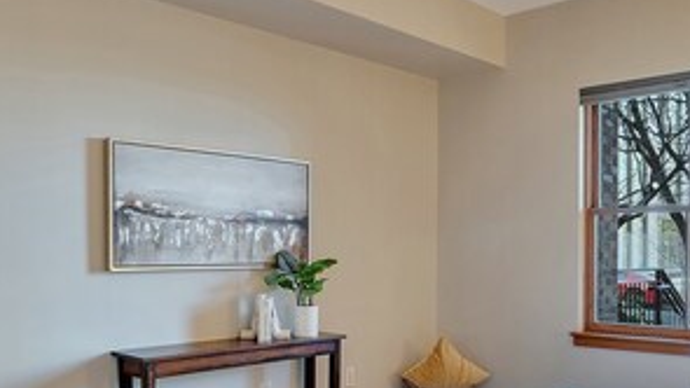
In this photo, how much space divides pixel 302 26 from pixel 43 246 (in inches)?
67.5

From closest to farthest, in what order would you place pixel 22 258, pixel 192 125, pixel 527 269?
1. pixel 22 258
2. pixel 192 125
3. pixel 527 269

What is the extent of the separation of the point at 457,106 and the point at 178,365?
2.61 meters

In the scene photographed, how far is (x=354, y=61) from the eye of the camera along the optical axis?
4668mm

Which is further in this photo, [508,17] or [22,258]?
[508,17]

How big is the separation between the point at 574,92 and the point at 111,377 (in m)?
2.96

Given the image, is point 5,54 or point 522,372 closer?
point 5,54

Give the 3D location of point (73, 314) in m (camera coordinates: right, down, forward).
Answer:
(-1.20, 0.54, 3.42)

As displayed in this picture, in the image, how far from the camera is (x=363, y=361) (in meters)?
4.59

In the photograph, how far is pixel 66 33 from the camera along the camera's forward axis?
3457 mm

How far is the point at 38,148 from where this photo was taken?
11.0ft

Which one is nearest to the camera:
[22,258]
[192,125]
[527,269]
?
[22,258]

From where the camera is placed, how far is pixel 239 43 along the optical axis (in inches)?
161

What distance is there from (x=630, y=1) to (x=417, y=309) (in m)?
2.28

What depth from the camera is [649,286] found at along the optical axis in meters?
4.15

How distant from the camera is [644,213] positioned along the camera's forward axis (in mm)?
4192

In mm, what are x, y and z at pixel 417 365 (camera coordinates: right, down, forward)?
(472, 1107, 4739)

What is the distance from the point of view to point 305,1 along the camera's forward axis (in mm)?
3656

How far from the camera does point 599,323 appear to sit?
4.30m

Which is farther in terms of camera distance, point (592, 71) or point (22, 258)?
point (592, 71)

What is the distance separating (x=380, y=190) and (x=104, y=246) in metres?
1.82

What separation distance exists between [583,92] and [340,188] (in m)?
1.53

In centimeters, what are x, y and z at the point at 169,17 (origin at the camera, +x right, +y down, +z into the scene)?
(-83, -84, 380)
